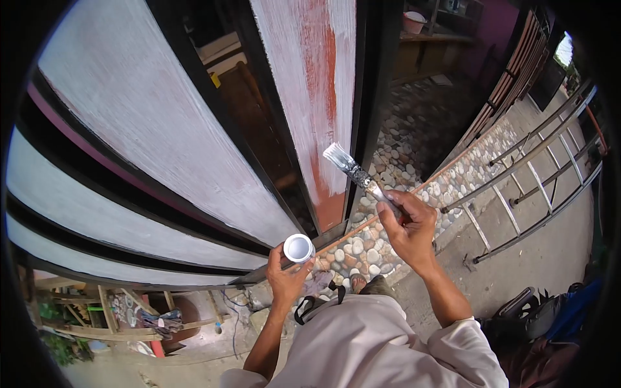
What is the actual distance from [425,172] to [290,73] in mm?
1518

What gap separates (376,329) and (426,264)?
0.17 metres

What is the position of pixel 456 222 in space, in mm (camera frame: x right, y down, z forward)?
(1177, 190, 1296)

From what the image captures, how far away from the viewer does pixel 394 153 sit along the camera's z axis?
1.49 meters

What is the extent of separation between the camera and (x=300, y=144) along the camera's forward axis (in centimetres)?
27.5

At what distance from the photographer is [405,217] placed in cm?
26.5

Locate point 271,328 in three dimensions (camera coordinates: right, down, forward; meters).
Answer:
(-0.083, 0.264, 0.337)

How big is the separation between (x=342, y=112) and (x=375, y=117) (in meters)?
0.09

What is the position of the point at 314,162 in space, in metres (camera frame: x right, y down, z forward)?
(0.005, -0.062, 0.334)

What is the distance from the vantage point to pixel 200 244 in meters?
0.37

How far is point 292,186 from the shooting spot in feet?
1.63

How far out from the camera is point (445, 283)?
0.824 ft

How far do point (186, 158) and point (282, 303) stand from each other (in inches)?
12.54

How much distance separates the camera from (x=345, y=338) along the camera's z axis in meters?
0.28

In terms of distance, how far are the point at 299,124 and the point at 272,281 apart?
0.984ft

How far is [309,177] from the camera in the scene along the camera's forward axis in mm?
372

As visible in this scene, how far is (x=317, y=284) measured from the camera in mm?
1223
